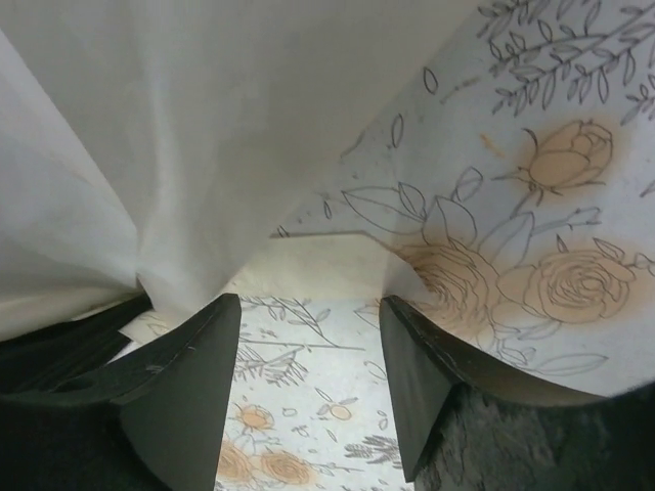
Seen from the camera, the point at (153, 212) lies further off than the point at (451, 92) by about 28 millimetres.
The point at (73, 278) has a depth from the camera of 153 millimetres.
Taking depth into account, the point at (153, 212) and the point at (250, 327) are 64 millimetres apart.
